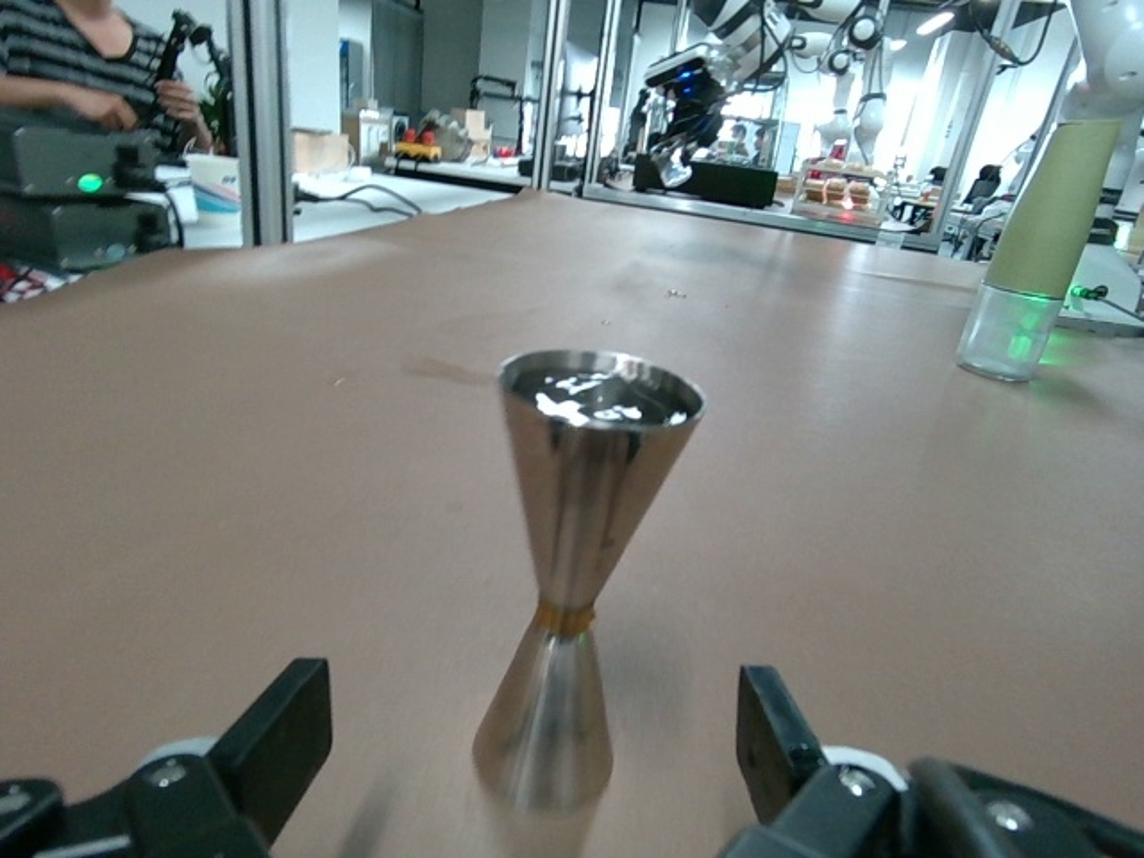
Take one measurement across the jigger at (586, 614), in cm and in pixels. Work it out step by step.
Physical size ≈ 12.6 cm
Endpoints: (573, 806), (604, 353)
Size in pixels = √((604 − 573)² + (806 − 353)²) = 454 px
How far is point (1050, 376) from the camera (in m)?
0.717
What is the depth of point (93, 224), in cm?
64.3
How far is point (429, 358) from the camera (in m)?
0.520
